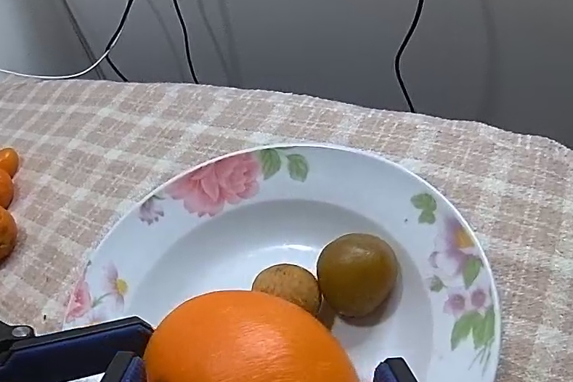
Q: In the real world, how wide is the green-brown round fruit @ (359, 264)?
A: Just about 0.032 m.
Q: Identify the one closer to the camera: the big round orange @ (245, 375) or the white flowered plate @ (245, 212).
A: The closer one is the big round orange.
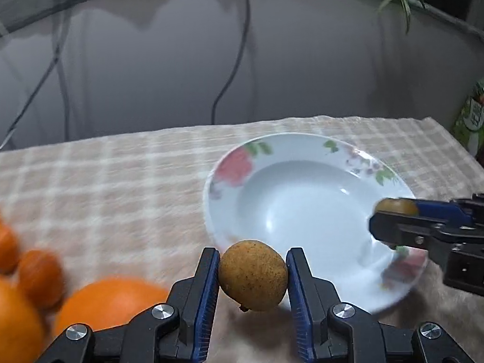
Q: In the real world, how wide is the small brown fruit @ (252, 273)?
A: Just about 0.030 m.
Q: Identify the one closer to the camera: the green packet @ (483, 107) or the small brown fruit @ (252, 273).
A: The closer one is the small brown fruit.
